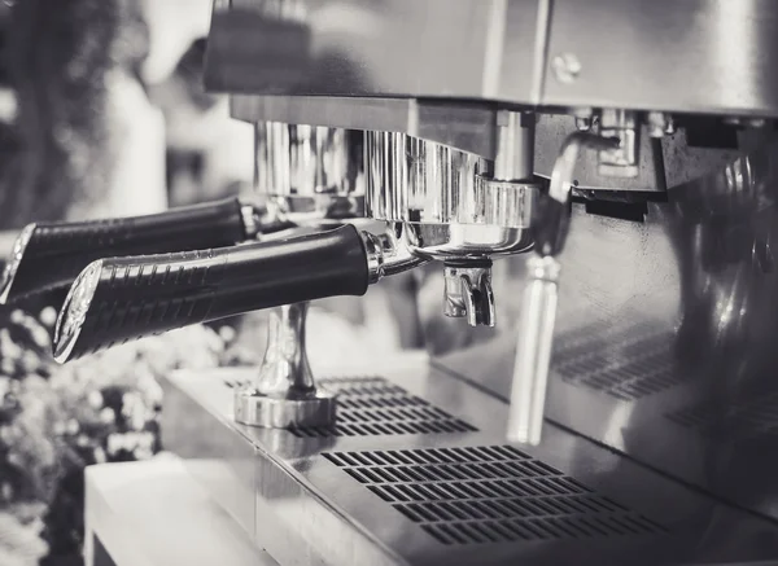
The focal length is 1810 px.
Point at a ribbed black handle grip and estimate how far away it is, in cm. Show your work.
Position in the image: (205, 288)
Edge pixels: (57, 321), (363, 254)
Size in the image = sqrt((363 - 57)^2 + (321 - 254)^2) = 313 px
Actual size ≈ 13.3 cm
Depth = focal length * actual size / size in the image = 1810 * 13.3 / 313 = 76.9 cm
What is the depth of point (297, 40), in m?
0.855
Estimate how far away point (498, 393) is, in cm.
105.5
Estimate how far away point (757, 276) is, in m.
0.798
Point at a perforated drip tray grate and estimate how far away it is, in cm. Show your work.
Position in the image: (488, 495)
Edge pixels: (324, 456), (664, 531)
Size in the image = sqrt((664 - 324)^2 + (531 - 456)^2) = 348 px
Actual size ≈ 15.6 cm
Depth = focal length * actual size / size in the image = 1810 * 15.6 / 348 = 81.1 cm
